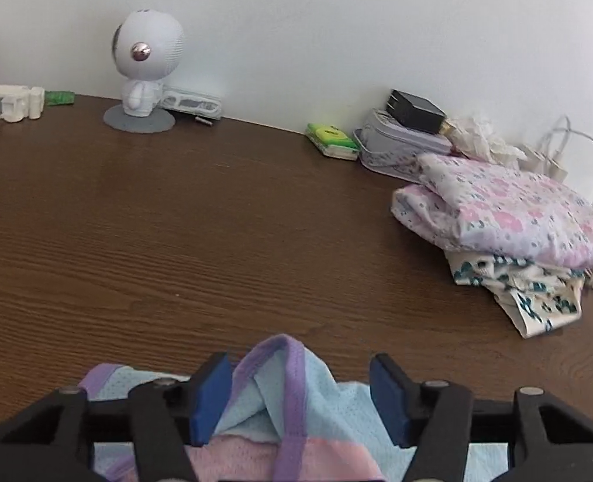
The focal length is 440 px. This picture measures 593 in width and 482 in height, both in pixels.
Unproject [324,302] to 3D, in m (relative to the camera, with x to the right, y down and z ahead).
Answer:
(0.020, 0.044, 0.310)

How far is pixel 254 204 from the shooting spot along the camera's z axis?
0.391 meters

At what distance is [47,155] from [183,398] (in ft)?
1.194

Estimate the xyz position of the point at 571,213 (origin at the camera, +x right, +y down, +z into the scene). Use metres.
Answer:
(0.273, -0.030, 0.371)

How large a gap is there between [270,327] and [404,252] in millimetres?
174

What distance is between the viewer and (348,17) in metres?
0.491

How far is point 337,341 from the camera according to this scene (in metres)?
0.281

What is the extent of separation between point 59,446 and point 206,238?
0.882 feet

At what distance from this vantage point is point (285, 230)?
372mm

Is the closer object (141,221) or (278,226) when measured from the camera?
(141,221)

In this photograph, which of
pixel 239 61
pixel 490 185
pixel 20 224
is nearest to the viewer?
pixel 20 224

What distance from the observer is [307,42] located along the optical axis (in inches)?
20.02

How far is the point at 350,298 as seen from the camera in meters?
0.321

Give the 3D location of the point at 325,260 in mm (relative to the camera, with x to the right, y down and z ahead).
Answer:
(23, 16, 350)

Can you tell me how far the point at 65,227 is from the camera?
29.5 cm

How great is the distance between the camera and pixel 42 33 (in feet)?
1.503

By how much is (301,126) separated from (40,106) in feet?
1.100

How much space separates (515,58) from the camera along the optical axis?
1.709ft

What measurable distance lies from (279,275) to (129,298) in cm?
11.1

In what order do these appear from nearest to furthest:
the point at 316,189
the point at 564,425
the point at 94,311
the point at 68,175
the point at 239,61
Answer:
the point at 564,425 → the point at 94,311 → the point at 68,175 → the point at 316,189 → the point at 239,61

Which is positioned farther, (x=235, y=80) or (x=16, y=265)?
(x=235, y=80)

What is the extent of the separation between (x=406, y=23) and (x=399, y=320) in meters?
0.391

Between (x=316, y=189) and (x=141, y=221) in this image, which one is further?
(x=316, y=189)
